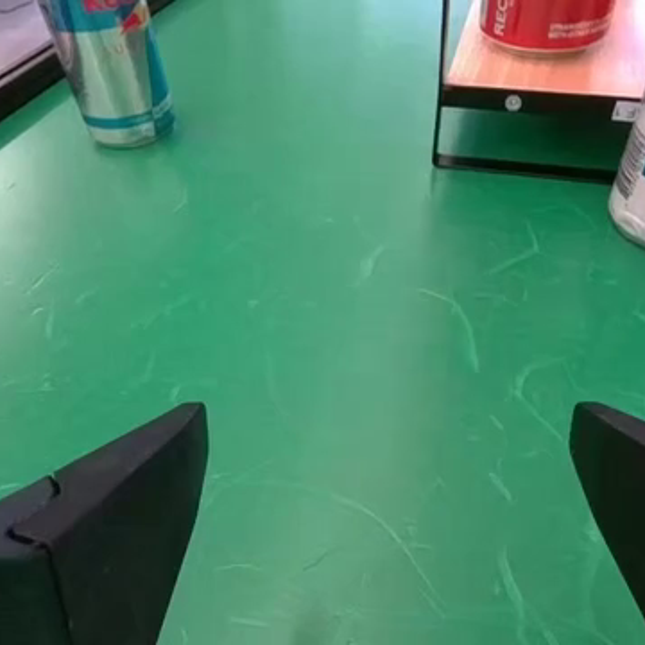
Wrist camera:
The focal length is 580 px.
Suppose the image were accidentally flipped horizontally. Would the red can at (533,25) then show up to the left or right of the white-and-blue beverage can at (103,27)?
Left
If you sort the white-and-blue beverage can at (103,27) and the red can at (533,25) by negative x ascending, which is at index 0, the white-and-blue beverage can at (103,27) or the red can at (533,25)?
The red can
